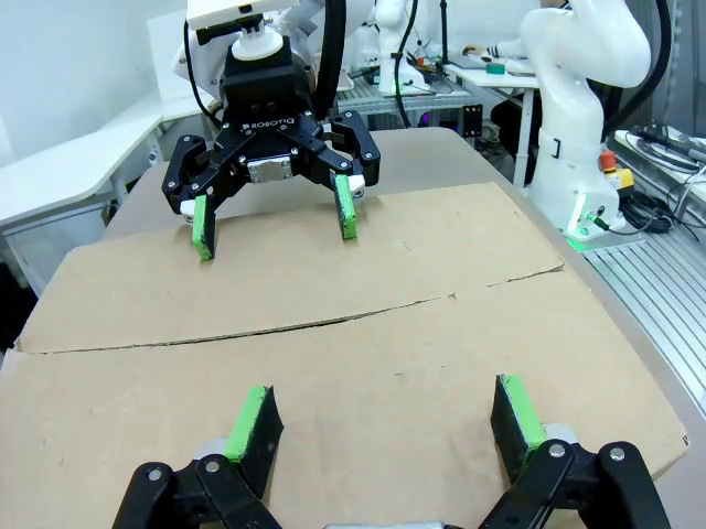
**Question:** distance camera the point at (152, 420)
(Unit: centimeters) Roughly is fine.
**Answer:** ~14 centimeters

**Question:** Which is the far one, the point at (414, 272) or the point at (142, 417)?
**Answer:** the point at (414, 272)

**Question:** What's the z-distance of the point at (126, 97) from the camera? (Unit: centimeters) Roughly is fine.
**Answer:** ~214 centimeters

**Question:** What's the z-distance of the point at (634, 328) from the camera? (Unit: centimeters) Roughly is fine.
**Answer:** ~30 centimeters

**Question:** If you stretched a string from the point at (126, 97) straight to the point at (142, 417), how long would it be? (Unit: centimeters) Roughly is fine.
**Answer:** ~270 centimeters

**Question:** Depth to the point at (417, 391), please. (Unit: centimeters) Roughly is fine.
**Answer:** ~15 centimeters

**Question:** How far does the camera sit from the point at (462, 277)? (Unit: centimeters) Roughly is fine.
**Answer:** ~20 centimeters

